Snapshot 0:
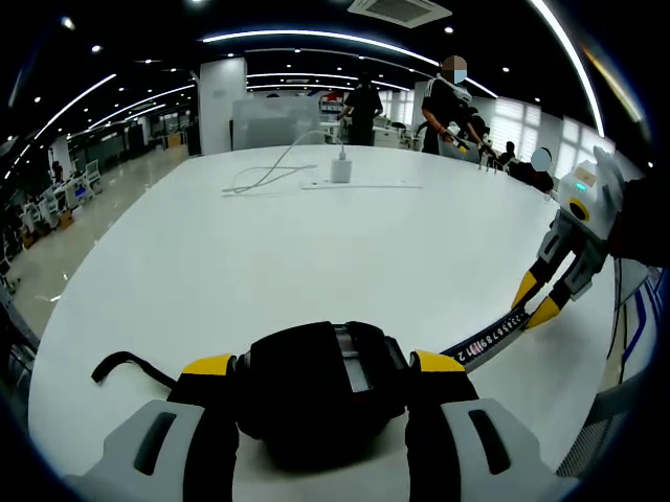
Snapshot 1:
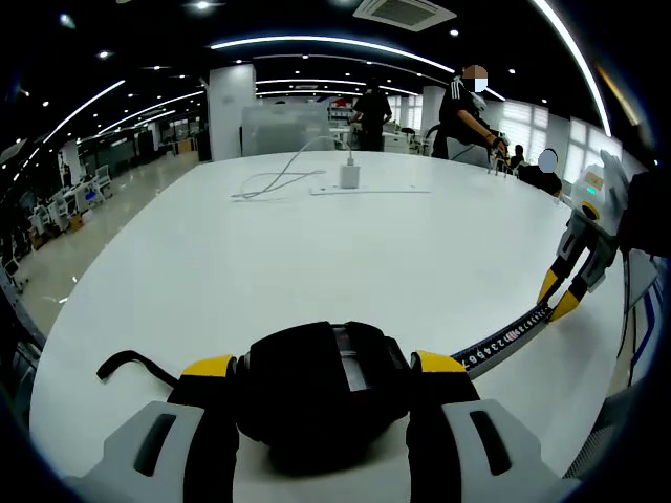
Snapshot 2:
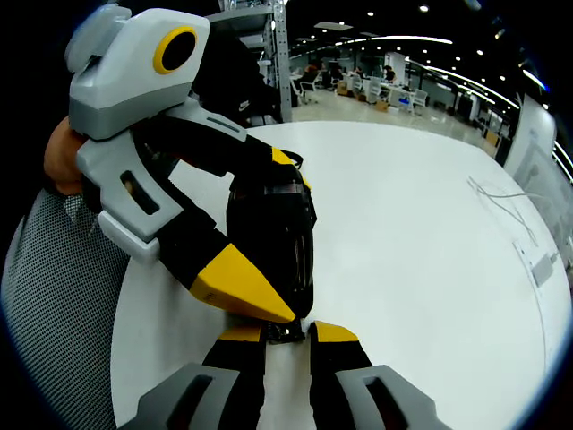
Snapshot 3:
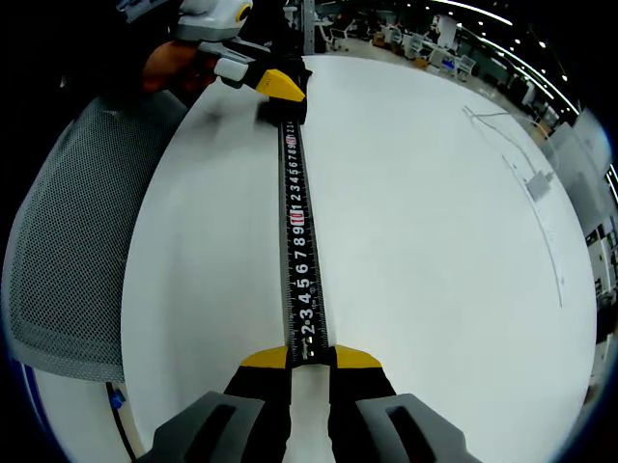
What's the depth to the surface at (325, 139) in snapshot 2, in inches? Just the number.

13.4

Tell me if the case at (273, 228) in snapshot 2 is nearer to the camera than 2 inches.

no

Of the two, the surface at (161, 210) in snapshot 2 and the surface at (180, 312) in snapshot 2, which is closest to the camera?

surface at (161, 210) in snapshot 2

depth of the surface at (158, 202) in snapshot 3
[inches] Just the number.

6.8

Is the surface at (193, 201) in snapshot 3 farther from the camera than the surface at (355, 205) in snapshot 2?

no

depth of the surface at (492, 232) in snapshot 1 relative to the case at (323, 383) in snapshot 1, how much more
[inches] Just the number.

11.1

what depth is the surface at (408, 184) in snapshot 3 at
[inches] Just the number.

6.7

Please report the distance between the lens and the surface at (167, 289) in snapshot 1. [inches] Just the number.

8.1

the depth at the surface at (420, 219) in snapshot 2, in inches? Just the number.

7.2

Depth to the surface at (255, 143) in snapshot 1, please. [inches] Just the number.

37.3

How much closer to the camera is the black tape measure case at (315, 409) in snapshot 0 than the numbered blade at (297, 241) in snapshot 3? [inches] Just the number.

3.0

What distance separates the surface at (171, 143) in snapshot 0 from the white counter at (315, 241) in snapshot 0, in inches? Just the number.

216.2

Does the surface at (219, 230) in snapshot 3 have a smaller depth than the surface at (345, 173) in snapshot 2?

yes

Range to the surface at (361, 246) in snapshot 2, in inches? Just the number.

6.6

